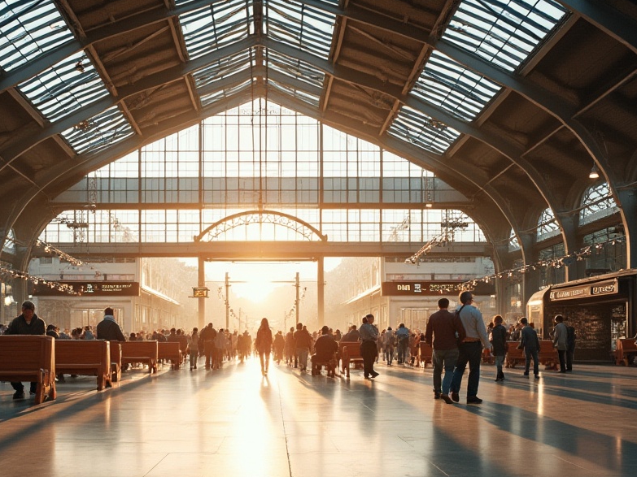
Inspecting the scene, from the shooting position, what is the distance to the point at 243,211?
44.7 m

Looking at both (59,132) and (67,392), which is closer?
(67,392)

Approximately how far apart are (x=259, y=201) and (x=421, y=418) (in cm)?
3529

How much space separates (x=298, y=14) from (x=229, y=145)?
49.3 feet

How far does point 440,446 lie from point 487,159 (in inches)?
1345

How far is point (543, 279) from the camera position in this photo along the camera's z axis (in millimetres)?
41588

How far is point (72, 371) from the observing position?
14552 mm

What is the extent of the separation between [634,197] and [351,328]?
479 inches

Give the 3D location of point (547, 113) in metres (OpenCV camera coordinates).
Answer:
(8.17, -4.48, 31.66)

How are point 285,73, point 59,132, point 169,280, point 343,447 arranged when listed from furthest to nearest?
point 169,280 → point 285,73 → point 59,132 → point 343,447

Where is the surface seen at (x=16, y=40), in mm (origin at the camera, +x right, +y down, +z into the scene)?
(-9080, -5978, 25499)

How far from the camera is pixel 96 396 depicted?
13.0m

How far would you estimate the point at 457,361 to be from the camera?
39.8 feet

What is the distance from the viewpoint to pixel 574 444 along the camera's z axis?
7.11 metres

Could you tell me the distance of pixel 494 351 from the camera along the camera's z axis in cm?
1902

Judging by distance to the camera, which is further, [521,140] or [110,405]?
[521,140]

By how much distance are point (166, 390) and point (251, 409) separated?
15.5 feet

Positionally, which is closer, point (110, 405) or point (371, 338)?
point (110, 405)

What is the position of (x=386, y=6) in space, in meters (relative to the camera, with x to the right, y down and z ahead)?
(2.08, -7.17, 26.94)

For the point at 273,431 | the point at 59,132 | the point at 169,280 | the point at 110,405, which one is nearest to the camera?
the point at 273,431

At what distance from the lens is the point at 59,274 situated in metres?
49.8

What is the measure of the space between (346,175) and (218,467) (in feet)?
132

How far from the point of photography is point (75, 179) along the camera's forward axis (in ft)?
142
